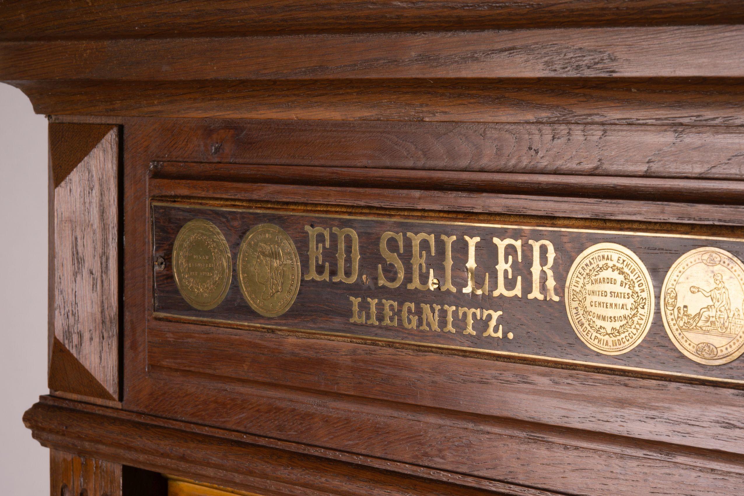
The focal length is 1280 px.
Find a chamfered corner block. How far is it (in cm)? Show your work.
Position in the image: (85, 260)
Endpoints: (82, 123), (85, 396)
Size in the image = √((85 − 82)² + (396 − 123)²) = 273 px
True size ≈ 12.2 cm
Distance = focal length × true size ÷ size in the image = 1280 × 12.2 ÷ 273 = 57.2 cm
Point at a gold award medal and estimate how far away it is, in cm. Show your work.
Position in the image: (710, 305)
Endpoints: (701, 248), (719, 364)
Size in the image = √((719 − 701)² + (364 − 248)²) = 117 px
True size ≈ 4.1 cm
Distance = focal length × true size ÷ size in the image = 1280 × 4.1 ÷ 117 = 44.9 cm
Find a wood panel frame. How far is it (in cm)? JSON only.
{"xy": [487, 157], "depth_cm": 47.5}
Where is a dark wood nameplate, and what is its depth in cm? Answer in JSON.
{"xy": [499, 287], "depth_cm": 47.7}
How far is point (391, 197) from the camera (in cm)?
49.4
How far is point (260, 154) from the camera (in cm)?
52.1
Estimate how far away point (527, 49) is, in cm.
45.0
